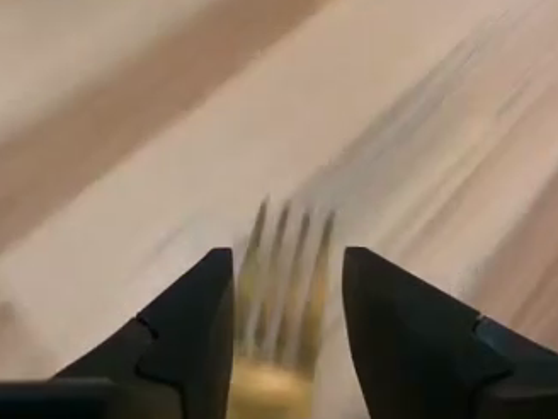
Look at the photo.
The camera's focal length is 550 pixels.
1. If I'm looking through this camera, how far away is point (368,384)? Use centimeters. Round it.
The camera is separated from point (368,384) by 9 centimeters.
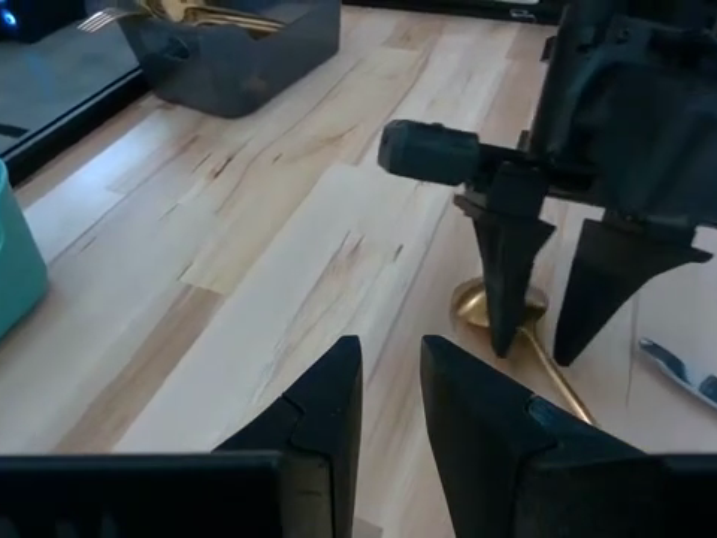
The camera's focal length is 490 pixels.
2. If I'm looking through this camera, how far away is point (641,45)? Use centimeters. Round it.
The camera is separated from point (641,45) by 18 centimeters.
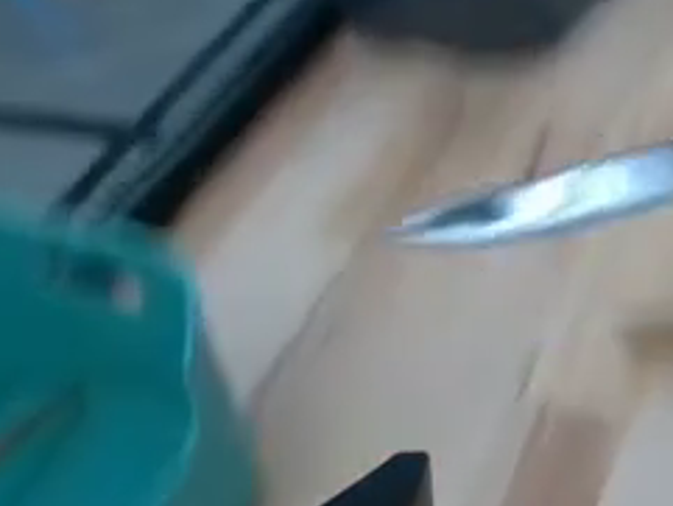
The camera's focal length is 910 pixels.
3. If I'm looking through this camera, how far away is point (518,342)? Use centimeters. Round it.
The camera is separated from point (518,342) by 30 centimeters.
